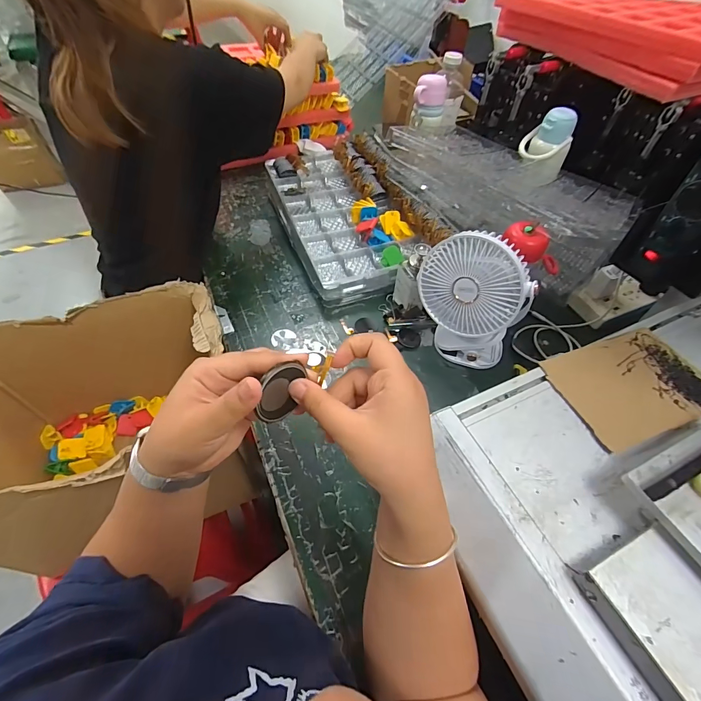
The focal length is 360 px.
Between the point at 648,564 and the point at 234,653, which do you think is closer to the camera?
the point at 234,653

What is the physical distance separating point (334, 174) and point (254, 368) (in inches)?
29.32

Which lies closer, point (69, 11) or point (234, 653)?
point (234, 653)

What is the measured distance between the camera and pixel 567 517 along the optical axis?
31.1 cm

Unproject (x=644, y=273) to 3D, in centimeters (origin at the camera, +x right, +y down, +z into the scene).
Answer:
(41.8, -10.9, 51.8)

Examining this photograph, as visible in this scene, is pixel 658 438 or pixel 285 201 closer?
pixel 658 438

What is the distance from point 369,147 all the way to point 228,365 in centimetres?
76.6

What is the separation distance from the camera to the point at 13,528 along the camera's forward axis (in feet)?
1.475

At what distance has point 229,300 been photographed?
2.198 feet

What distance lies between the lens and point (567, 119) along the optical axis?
756mm

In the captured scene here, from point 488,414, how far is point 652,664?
0.668 ft

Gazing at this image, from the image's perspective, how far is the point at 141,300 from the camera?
1.983ft

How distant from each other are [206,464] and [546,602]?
0.281m

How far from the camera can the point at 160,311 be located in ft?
2.024

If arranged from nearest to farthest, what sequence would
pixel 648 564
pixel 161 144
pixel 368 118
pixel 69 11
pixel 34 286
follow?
pixel 648 564
pixel 69 11
pixel 161 144
pixel 368 118
pixel 34 286

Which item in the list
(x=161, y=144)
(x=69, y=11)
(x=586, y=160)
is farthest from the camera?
(x=586, y=160)

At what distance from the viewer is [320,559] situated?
1.362 ft

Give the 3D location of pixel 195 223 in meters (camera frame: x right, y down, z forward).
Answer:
(-0.289, -0.237, 0.679)

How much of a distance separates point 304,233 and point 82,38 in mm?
407

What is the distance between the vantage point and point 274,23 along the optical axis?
0.915 metres

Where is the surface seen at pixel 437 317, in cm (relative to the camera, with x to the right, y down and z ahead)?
(13.3, -5.1, 55.7)

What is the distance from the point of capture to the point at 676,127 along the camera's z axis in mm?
692

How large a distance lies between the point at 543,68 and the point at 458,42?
504mm
